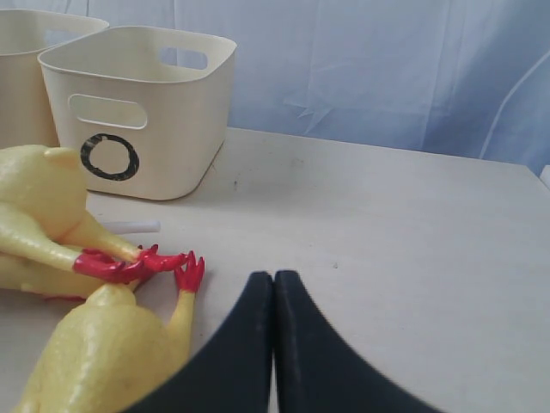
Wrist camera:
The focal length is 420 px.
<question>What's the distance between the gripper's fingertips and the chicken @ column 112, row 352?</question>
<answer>about 15.1 centimetres</answer>
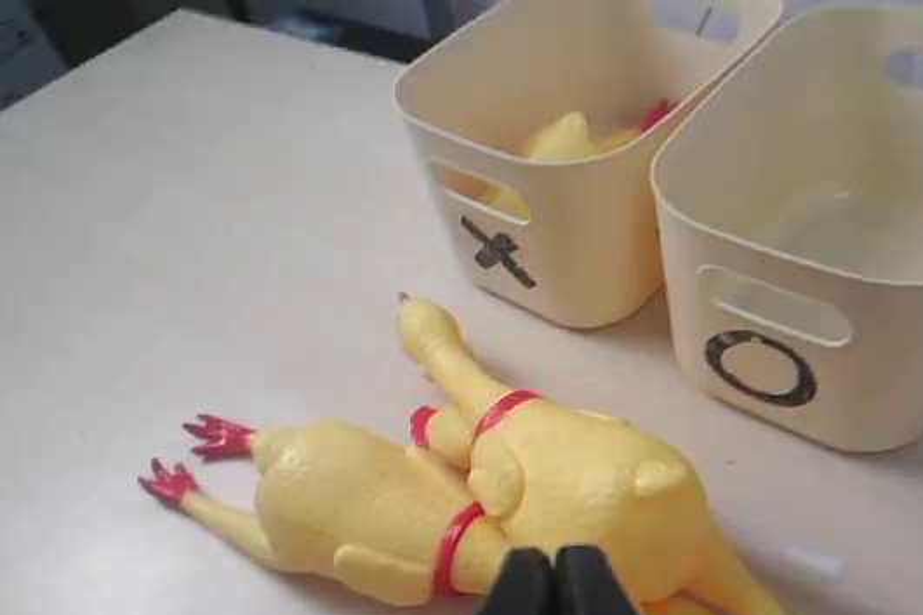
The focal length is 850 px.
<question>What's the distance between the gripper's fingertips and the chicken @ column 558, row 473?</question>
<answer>about 26.0 centimetres</answer>
